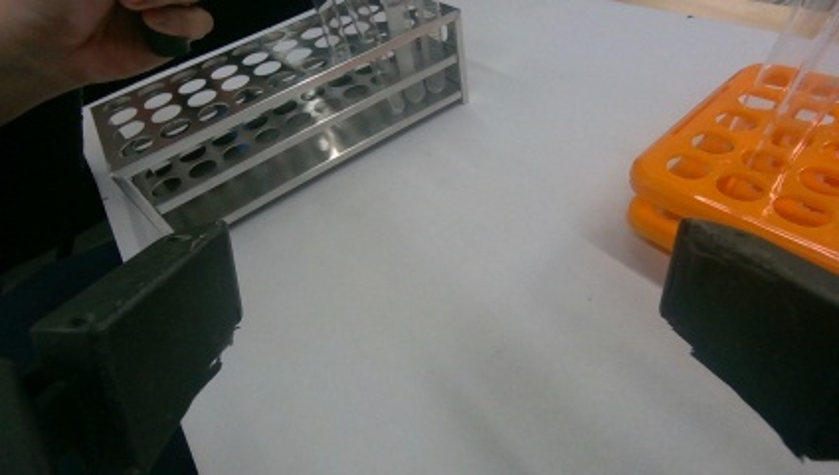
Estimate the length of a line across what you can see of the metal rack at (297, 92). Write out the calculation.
Actual size ≈ 24.1 cm
Edges: (116, 181), (461, 37)
Size in the image = √((461 − 116)² + (181 − 37)²) = 374 px
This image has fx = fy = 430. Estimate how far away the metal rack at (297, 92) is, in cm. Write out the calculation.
Depth = focal length × actual size ÷ size in the image = 430 × 24.1 ÷ 374 = 27.7 cm
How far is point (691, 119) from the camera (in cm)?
21.6
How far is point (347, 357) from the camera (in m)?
0.214
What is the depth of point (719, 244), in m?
0.069
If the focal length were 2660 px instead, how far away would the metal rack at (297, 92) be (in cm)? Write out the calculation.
Depth = focal length × actual size ÷ size in the image = 2660 × 24.1 ÷ 374 = 171.4 cm
